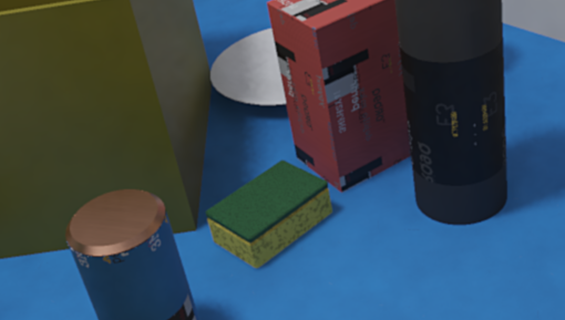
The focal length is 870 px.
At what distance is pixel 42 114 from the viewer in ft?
2.208

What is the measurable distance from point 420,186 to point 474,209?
4.6 cm

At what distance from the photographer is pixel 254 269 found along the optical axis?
69.0 cm

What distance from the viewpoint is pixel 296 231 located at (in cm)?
70.4

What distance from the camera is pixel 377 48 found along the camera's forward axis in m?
0.700

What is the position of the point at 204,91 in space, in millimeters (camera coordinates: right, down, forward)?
(-80, -70, 889)

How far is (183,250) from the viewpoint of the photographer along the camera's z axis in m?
0.724

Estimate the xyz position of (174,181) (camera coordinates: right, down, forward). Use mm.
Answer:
(-88, 17, 711)

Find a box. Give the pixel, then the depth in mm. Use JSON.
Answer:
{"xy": [342, 74], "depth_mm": 693}

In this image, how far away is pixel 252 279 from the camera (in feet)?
2.233

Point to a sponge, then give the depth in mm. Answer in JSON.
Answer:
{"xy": [269, 213], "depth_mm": 690}

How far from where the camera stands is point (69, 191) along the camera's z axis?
2.347 feet

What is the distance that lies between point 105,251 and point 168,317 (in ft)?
0.238

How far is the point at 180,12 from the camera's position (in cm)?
81.4
